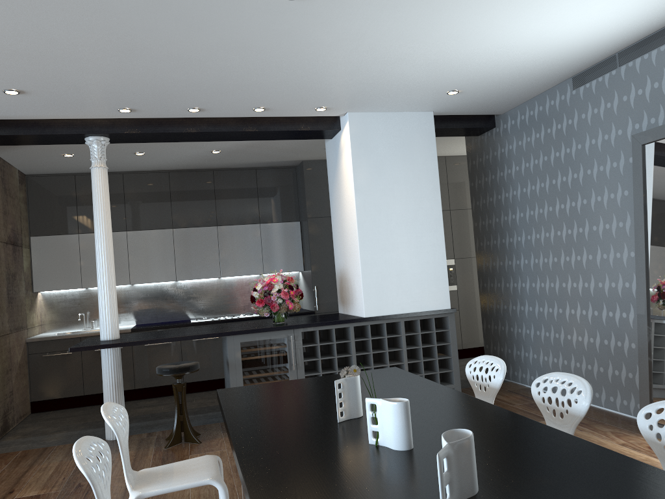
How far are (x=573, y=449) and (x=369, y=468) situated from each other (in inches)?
27.5

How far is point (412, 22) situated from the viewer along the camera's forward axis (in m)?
3.78

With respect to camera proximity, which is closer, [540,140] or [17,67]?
[17,67]

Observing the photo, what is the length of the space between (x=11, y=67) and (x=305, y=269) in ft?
16.1

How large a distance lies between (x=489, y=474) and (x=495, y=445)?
0.97 feet

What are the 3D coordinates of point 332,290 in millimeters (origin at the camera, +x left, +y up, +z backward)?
(-4, -570, -7964)

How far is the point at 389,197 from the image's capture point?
19.2 feet

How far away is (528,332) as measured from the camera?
6.17m

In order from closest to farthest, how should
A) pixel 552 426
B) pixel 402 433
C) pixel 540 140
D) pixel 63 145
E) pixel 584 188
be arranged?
1. pixel 402 433
2. pixel 552 426
3. pixel 584 188
4. pixel 540 140
5. pixel 63 145

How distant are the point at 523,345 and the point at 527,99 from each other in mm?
2607

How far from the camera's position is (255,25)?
3.64m

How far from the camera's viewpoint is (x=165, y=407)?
670 cm

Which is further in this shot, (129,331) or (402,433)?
(129,331)

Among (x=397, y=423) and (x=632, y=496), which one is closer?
(x=632, y=496)

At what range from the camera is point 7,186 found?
21.8 feet

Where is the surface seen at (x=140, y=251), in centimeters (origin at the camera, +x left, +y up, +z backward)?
(259, -2, -777)

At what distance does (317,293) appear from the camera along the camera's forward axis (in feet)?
25.9

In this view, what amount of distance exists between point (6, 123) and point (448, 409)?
15.6ft

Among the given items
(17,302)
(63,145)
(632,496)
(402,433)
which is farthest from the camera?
(17,302)

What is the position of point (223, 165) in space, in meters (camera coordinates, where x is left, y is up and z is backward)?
(1.49, 1.16, -7.91)

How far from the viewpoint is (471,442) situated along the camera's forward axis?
1661mm

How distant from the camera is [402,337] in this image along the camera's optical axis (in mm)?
5834

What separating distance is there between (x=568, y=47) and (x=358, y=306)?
3.02 m
